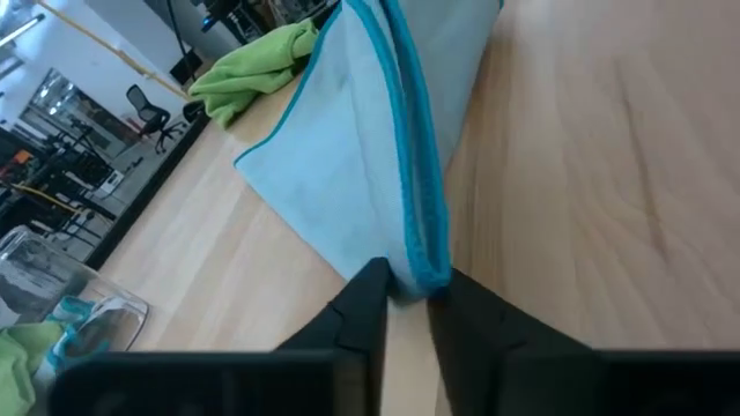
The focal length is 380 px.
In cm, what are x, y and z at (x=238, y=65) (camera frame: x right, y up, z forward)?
(-19.1, 20.8, 53.1)

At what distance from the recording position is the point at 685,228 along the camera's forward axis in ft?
0.369

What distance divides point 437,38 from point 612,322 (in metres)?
0.161

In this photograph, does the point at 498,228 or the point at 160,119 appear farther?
the point at 160,119

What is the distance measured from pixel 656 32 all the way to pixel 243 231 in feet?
0.942

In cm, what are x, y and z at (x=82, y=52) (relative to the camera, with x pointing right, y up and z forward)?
(-372.1, 203.6, 473.8)

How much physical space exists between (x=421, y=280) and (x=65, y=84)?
20.188 feet

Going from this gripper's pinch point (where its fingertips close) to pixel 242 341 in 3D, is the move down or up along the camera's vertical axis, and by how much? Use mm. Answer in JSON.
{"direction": "down", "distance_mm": 55}

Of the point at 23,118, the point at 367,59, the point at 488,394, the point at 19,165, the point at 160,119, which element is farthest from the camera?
the point at 160,119

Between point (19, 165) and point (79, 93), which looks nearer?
point (19, 165)

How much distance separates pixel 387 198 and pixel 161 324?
0.265 m

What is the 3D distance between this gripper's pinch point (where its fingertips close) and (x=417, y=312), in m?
0.049

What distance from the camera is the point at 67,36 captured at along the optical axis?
4652mm

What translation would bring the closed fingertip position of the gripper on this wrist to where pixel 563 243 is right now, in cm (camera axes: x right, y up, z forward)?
(5.8, 0.8, 2.4)

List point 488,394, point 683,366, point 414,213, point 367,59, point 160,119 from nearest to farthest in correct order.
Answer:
point 683,366 < point 488,394 < point 414,213 < point 367,59 < point 160,119

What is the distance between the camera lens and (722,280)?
100 mm

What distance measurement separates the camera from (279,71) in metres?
0.514

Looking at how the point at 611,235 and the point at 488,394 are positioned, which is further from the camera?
the point at 611,235

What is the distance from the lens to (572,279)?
124 mm

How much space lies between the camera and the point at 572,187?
14.5 centimetres

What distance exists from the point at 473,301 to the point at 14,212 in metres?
3.248

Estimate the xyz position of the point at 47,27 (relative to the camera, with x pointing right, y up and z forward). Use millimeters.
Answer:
(-3996, 2265, 4555)

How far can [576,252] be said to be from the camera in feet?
0.421

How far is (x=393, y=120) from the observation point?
10.6 centimetres

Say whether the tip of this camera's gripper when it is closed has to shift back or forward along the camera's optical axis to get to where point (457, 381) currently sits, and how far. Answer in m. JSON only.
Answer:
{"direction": "back", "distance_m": 0.032}

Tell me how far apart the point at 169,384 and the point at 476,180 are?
6.40 inches

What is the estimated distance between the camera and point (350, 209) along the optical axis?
225 millimetres
